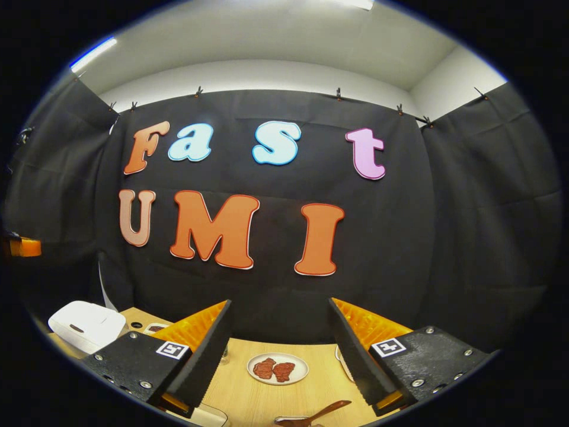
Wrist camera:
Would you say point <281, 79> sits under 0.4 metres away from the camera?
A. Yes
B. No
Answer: B. No
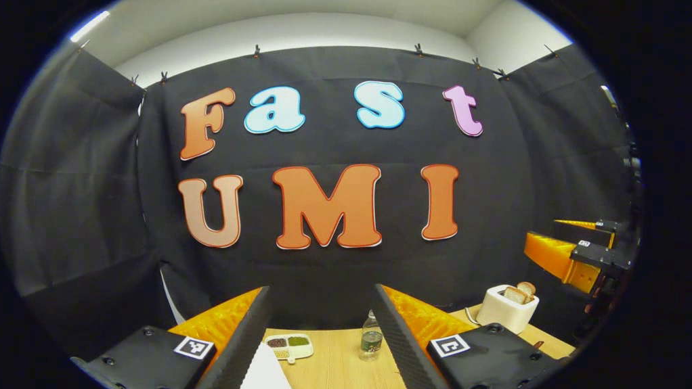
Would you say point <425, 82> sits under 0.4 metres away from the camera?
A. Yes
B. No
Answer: B. No
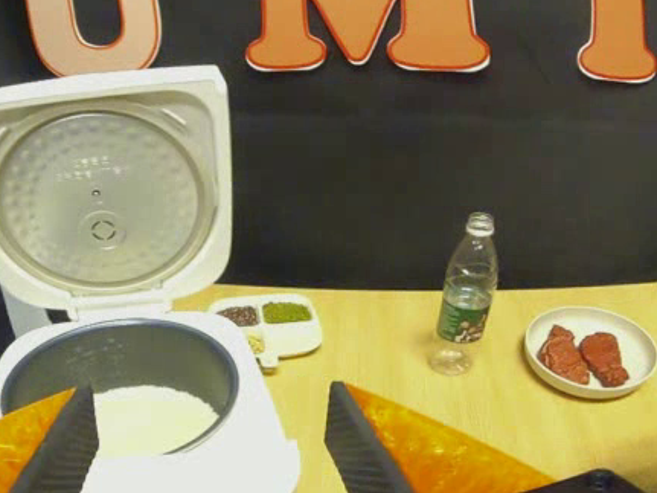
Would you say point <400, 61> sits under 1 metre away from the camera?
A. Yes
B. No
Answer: A. Yes
